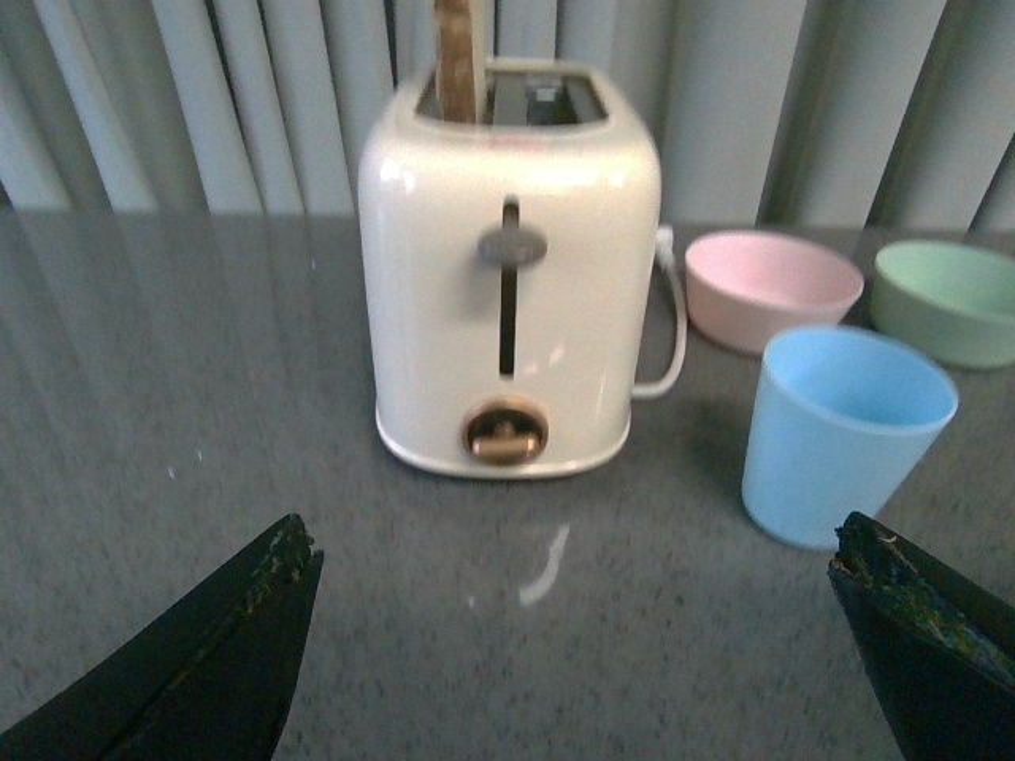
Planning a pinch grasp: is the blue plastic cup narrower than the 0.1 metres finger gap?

Yes.

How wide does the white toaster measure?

It's about 0.116 metres across.

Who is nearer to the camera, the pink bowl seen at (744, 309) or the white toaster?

I'd say the white toaster.

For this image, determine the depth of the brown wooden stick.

The camera is 0.281 metres from the brown wooden stick.

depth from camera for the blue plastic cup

The camera is 0.260 metres from the blue plastic cup.

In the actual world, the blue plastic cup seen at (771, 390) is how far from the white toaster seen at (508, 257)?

Estimated: 0.127 metres.

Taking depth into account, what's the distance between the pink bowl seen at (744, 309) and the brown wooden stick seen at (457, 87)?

roughly 0.222 metres

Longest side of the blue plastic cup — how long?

About 0.103 metres.

